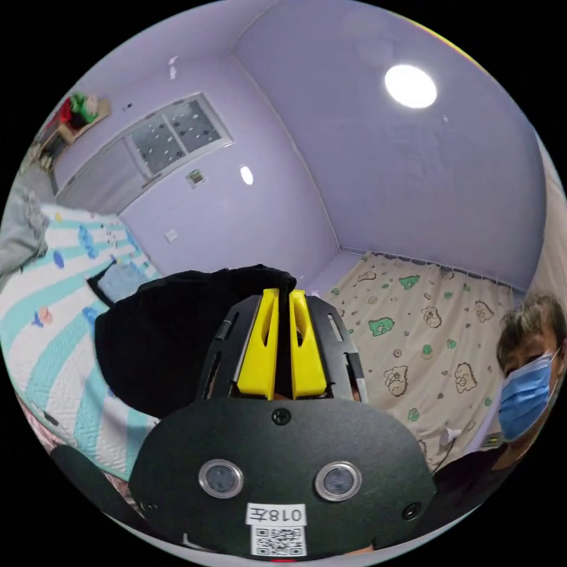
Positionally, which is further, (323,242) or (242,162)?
(323,242)

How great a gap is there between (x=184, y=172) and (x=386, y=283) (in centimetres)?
298.0

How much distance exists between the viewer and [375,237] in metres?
2.36

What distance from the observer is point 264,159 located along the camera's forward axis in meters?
2.01

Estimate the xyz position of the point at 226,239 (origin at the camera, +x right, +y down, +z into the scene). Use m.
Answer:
(-0.787, -0.654, 2.076)

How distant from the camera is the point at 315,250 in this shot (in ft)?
9.51

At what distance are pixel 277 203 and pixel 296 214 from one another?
1.250 ft

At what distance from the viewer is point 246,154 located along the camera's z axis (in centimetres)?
186.2

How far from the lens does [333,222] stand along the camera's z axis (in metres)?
2.90

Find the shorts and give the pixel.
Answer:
(164,337)

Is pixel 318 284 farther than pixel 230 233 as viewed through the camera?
Yes

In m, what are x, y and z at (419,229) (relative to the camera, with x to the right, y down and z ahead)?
(1.711, -0.759, 1.645)

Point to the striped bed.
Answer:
(42,330)

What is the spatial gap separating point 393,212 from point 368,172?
0.63 meters

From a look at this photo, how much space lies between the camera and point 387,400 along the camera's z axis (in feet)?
3.50

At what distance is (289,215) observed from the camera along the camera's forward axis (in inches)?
96.97

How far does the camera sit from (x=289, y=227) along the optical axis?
2.52 metres

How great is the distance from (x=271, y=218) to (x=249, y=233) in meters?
0.41

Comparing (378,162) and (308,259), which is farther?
(308,259)
